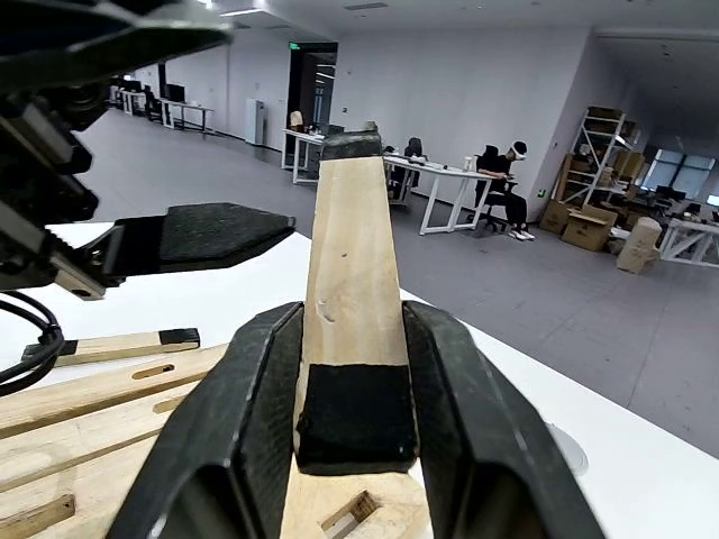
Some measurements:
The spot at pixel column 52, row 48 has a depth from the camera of 0.06 m.
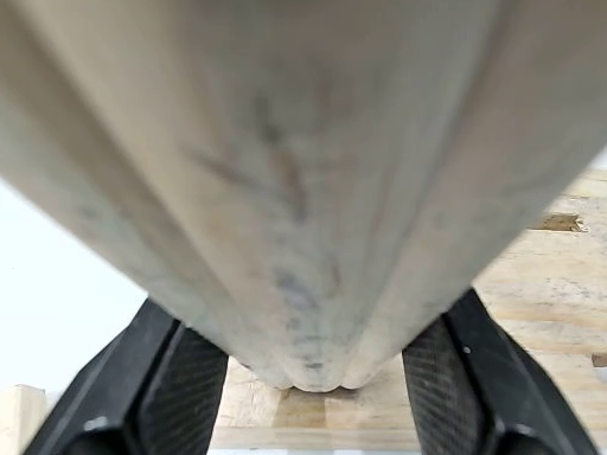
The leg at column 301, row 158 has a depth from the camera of 0.04 m.
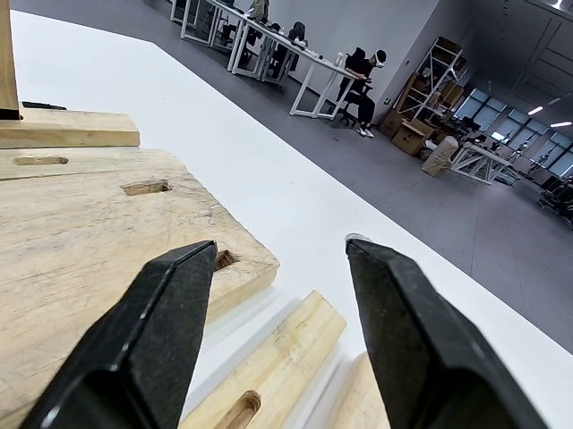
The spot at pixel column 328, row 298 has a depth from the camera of 0.25 m.
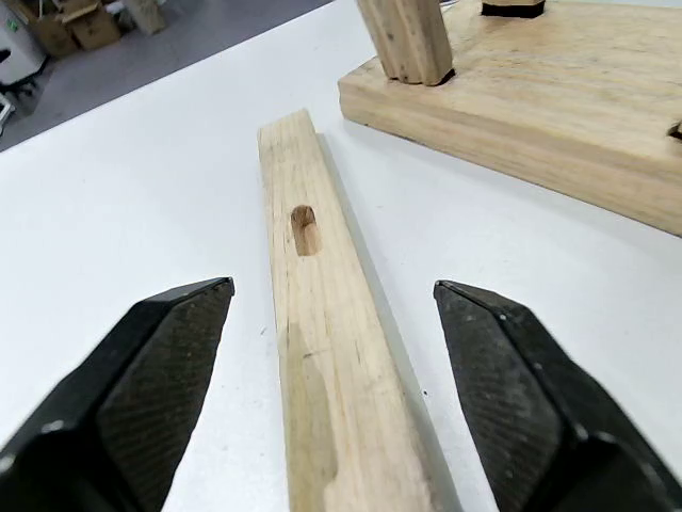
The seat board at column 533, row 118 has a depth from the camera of 0.14 m.
